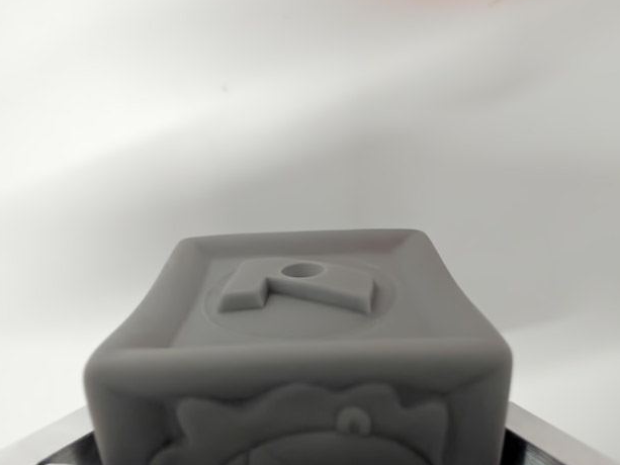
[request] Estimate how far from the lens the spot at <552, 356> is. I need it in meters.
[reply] 0.153 m
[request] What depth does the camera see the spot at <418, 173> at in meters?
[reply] 0.137 m
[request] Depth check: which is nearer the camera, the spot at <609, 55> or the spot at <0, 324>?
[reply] the spot at <609, 55>
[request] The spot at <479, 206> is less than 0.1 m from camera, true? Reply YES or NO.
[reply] NO
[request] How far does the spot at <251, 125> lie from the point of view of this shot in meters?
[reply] 0.135 m
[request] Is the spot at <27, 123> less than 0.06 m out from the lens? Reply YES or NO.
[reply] NO
